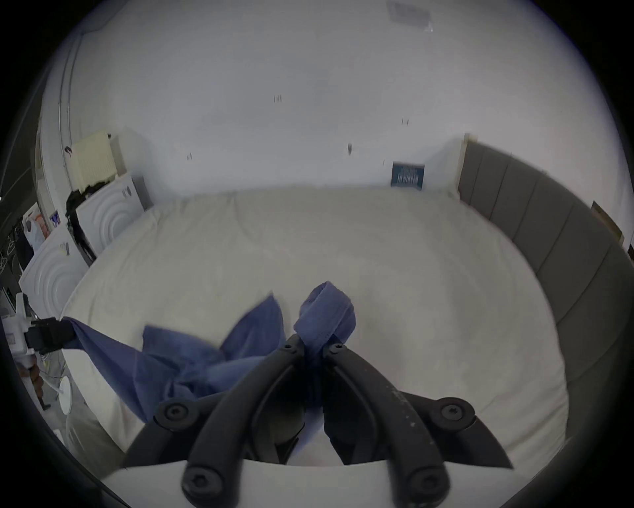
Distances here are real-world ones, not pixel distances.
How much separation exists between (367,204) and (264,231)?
0.401m

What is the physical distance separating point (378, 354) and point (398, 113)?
95.7cm

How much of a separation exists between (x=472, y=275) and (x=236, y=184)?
3.864 feet

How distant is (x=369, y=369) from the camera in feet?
0.229

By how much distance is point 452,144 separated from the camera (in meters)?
0.689

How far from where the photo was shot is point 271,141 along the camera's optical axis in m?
0.834

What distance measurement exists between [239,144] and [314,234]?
74.7cm

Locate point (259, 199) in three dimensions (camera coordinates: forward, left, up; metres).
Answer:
(0.824, 0.269, 0.257)

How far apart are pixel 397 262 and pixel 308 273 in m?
0.218

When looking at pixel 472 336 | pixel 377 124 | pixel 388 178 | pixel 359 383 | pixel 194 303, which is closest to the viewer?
pixel 359 383

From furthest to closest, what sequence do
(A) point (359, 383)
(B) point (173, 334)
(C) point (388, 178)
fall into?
1. (C) point (388, 178)
2. (B) point (173, 334)
3. (A) point (359, 383)

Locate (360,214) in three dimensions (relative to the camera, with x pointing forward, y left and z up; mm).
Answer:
(636, -150, 141)

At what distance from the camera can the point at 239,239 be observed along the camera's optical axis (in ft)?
1.852

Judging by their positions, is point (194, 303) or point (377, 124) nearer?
point (194, 303)

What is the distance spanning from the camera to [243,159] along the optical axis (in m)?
0.906

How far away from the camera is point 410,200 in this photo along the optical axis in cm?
71.9

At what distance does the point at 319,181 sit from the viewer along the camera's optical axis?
947mm

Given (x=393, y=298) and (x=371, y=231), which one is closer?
(x=393, y=298)

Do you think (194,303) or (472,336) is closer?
(472,336)

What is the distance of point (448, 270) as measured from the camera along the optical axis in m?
0.390

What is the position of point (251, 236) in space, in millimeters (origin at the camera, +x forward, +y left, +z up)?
(570, 208, 57)

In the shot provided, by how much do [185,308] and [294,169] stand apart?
0.824 meters

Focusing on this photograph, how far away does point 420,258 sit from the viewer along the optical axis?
1.425 ft
